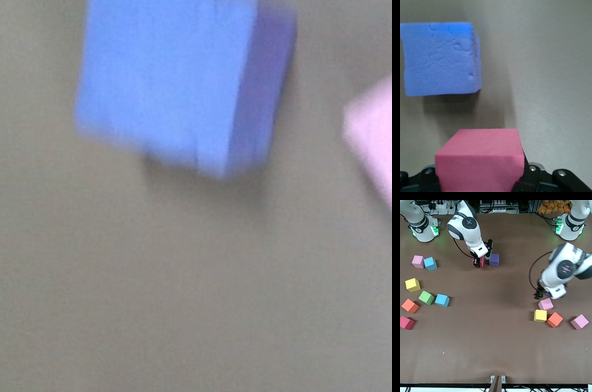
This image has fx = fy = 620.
Q: Ranking pixel (18,127) and pixel (389,244) by distance from the camera, which comes out farther?
a. pixel (389,244) b. pixel (18,127)
A: b
Q: Ranking pixel (243,150) and pixel (49,17) by distance from the camera, which comes out farther?
a. pixel (49,17) b. pixel (243,150)
A: a
Q: How far does pixel (174,164) lie from the point of view of this shot?
a. 14.6 centimetres b. 30.2 centimetres c. 3.4 centimetres d. 7.0 centimetres
A: b
